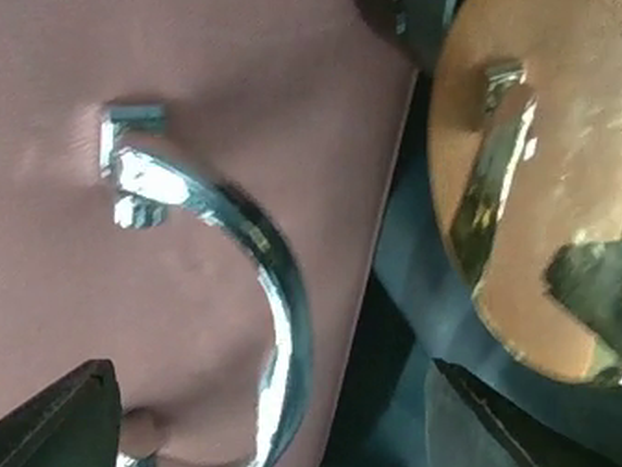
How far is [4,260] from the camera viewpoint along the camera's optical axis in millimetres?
142

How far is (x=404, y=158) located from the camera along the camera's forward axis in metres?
0.170

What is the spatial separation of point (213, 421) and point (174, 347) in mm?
28

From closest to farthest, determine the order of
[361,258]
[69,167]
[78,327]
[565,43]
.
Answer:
[565,43] → [69,167] → [78,327] → [361,258]

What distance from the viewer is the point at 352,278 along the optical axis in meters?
0.183

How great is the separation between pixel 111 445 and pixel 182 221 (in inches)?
1.74

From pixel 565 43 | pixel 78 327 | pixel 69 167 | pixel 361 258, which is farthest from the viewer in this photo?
pixel 361 258

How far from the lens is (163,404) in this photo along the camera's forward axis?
18.2cm

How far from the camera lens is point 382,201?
0.577ft

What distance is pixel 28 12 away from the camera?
0.393 ft

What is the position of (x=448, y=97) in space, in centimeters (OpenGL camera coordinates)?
(2.0, 1.9, -11.7)

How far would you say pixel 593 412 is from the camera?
0.141 meters

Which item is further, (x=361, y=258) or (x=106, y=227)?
(x=361, y=258)

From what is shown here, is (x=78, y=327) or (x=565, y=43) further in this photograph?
(x=78, y=327)

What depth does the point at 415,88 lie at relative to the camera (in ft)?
0.536

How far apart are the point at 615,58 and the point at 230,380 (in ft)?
0.397

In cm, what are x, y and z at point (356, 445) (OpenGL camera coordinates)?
(1.4, -6.6, -24.3)

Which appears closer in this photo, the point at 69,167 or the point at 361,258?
the point at 69,167

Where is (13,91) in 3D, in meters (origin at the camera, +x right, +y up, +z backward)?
(-0.047, 0.022, -0.125)

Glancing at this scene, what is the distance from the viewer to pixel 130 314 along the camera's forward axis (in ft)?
0.531

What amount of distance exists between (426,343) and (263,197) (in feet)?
0.171

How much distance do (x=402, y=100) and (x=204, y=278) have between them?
0.054 meters

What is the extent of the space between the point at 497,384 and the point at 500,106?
2.79 inches
